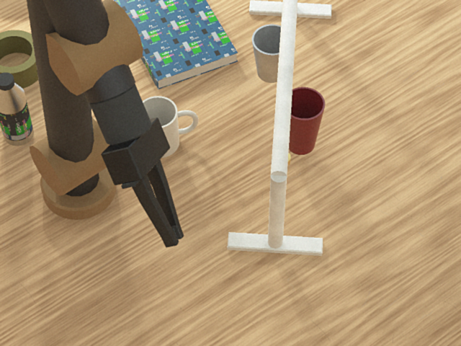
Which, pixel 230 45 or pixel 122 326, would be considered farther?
pixel 230 45

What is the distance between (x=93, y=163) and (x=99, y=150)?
0.93 inches

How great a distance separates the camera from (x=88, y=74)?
1.604m

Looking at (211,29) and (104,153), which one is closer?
(104,153)

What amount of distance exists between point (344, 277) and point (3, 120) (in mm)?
654

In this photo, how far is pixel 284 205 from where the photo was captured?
6.076ft

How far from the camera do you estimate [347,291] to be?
1.916m

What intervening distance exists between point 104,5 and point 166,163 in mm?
490

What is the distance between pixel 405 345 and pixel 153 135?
537 millimetres

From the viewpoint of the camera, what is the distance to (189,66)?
2162 mm

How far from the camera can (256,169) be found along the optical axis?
2.058 m

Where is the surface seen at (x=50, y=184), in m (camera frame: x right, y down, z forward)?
(-0.303, 0.020, 1.955)

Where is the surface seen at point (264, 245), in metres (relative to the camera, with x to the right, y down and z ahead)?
(0.058, 0.122, 1.954)

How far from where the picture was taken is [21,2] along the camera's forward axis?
7.521 feet

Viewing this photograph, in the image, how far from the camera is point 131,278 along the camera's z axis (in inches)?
76.04

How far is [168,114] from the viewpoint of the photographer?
2.071 m

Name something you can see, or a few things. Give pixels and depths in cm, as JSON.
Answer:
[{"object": "cup", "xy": [305, 120], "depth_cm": 193.1}]

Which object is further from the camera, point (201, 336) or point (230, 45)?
point (230, 45)
